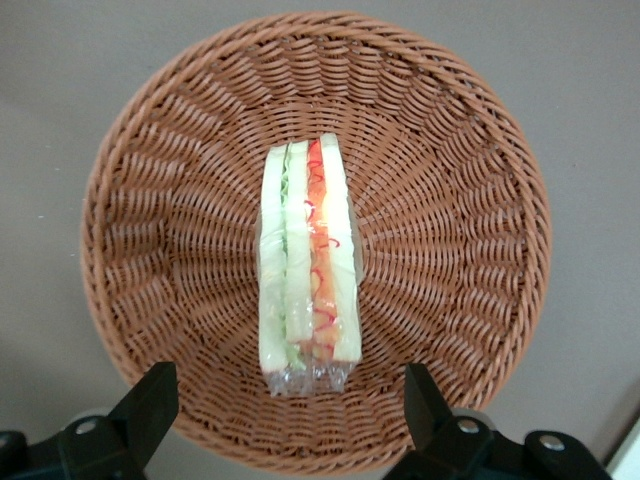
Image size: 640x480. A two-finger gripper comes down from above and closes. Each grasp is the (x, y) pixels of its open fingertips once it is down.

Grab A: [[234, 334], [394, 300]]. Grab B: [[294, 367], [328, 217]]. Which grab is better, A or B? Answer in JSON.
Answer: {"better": "A", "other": "slips"}

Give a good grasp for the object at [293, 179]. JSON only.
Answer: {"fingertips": [[235, 310], [389, 278]]}

